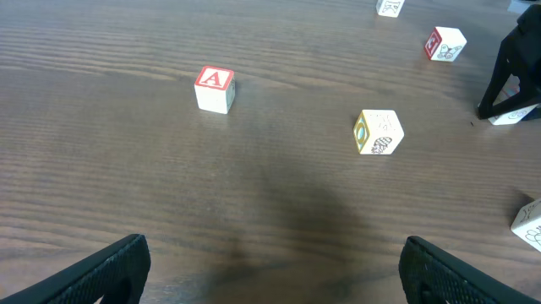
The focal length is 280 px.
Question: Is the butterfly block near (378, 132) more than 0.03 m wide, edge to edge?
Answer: yes

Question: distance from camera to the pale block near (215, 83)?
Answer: 0.251 m

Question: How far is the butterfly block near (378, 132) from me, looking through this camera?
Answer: 0.230 m

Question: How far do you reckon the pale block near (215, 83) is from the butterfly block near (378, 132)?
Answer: 0.150 m

